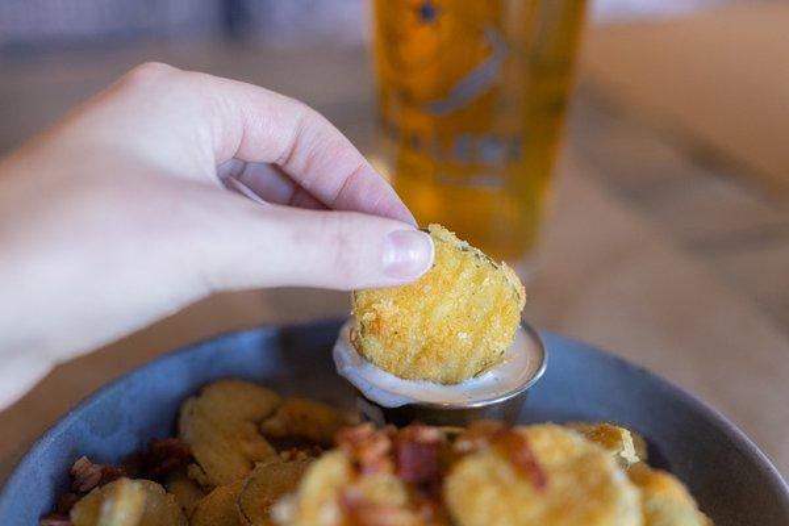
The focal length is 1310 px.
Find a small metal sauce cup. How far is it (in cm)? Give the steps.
Location: (462, 409)
Edges: (362, 417), (541, 375)
Size in the image = sqrt((541 - 362)**2 + (417 - 375)**2) = 184 px
Actual size ~ 5.3 cm
Depth = focal length * actual size / size in the image = 1310 * 5.3 / 184 = 37.7 cm
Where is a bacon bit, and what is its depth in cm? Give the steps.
Location: (521, 456)
Edges: (500, 431), (545, 488)
Size in the image = sqrt((545 - 500)**2 + (488 - 431)**2) = 73 px
Actual size ~ 1.7 cm
Depth = focal length * actual size / size in the image = 1310 * 1.7 / 73 = 30.5 cm
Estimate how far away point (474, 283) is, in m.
0.388
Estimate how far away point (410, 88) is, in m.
0.512
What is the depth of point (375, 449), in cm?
31.5
